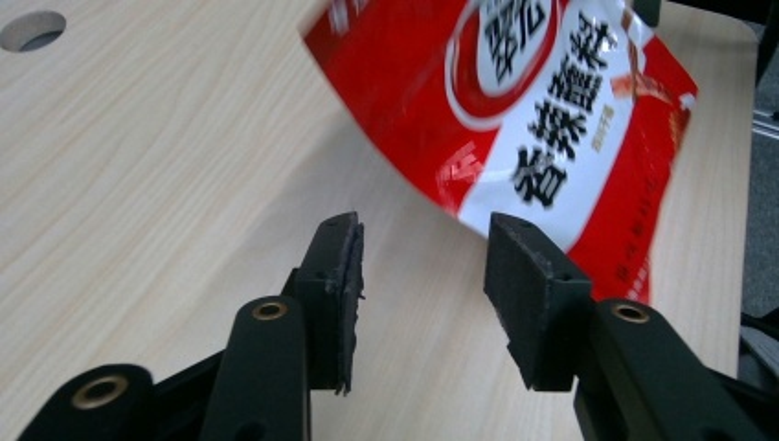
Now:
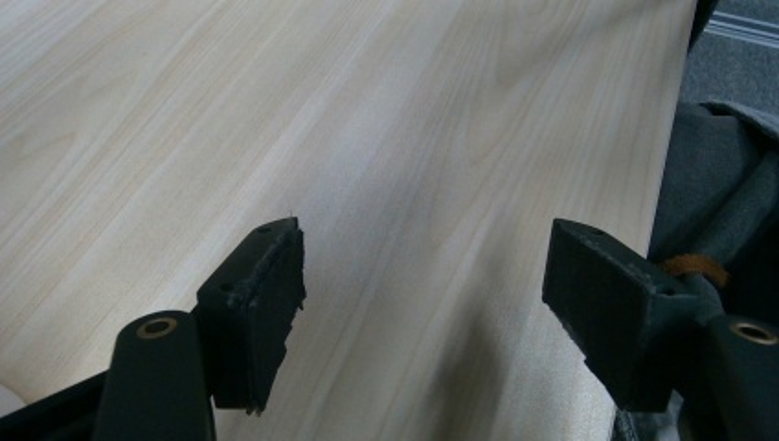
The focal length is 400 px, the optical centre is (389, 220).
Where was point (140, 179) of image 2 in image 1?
out of view
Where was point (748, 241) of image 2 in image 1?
out of view
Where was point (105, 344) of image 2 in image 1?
out of view
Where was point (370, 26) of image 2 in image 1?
[423, 350]
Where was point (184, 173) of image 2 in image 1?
out of view
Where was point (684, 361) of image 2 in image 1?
on the gripper
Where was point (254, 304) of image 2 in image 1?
on the gripper
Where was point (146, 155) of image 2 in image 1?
out of view
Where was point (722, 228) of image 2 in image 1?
out of view
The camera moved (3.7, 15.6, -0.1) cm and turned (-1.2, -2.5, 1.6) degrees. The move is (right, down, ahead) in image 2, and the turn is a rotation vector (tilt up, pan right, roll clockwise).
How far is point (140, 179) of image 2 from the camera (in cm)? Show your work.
Same point in image 1: out of view, so can't triangulate
Depth by eye ≈ 16.5 cm
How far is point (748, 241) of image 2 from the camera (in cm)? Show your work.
Same point in image 1: out of view, so can't triangulate
Depth by eye ≈ 22.5 cm
